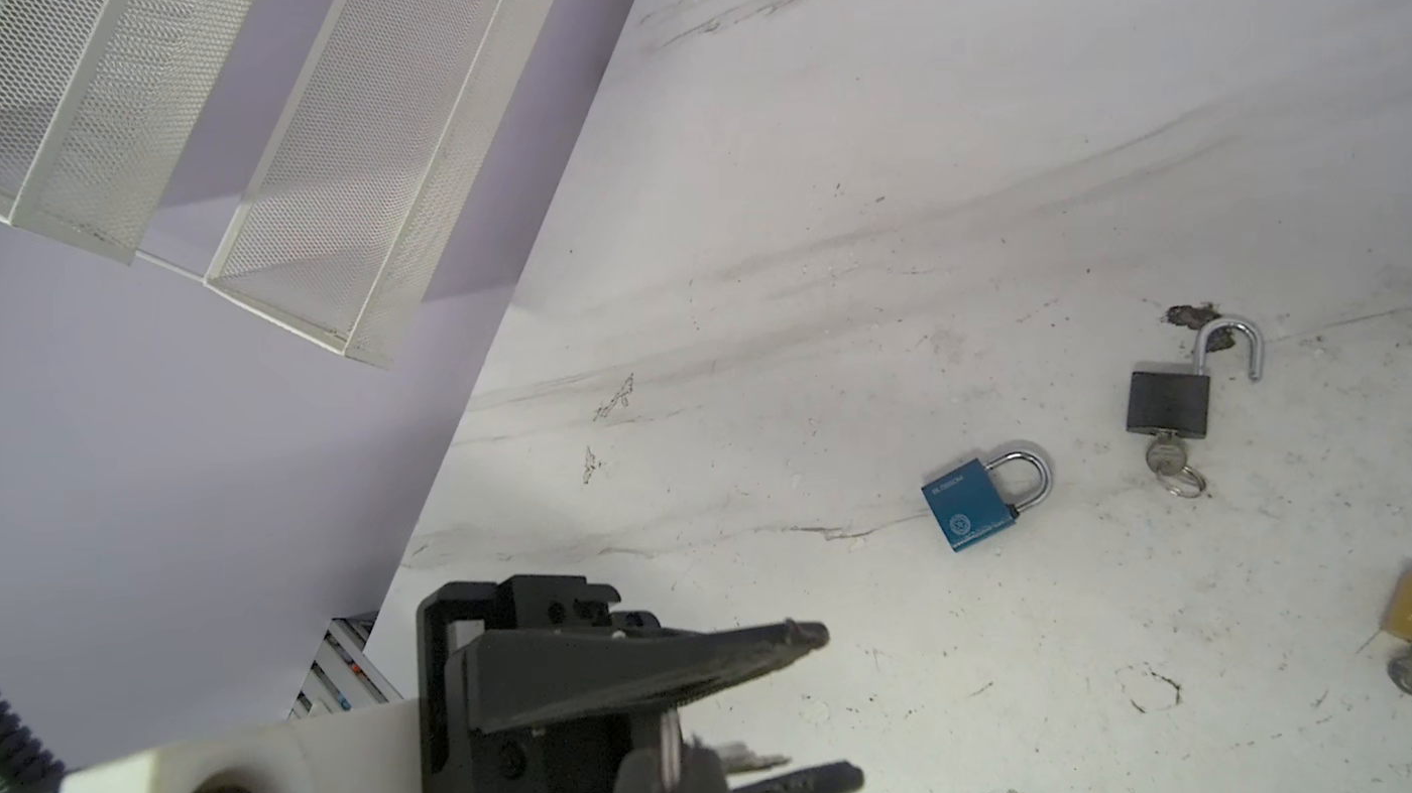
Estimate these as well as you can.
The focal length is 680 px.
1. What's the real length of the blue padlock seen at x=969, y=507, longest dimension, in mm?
64 mm.
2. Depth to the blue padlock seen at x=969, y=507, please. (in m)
0.366 m.
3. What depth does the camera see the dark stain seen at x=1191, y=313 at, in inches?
13.7 in.
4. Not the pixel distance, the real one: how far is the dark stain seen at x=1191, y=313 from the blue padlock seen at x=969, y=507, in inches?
5.7 in.
